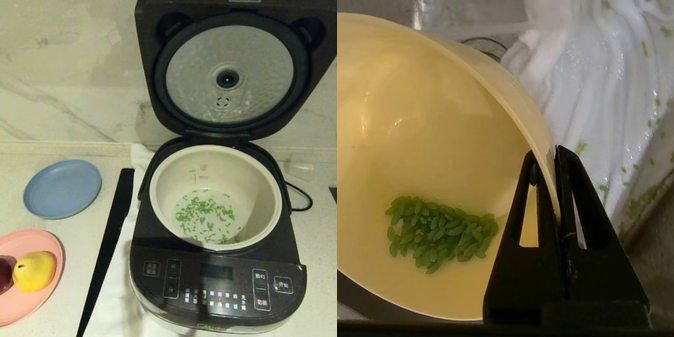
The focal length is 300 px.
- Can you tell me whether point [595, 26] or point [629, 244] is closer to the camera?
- Point [595, 26]
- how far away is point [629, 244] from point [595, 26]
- 280 mm
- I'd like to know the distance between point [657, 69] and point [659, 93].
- 25 mm
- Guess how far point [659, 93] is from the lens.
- 313 mm
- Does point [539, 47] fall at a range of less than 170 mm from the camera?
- No
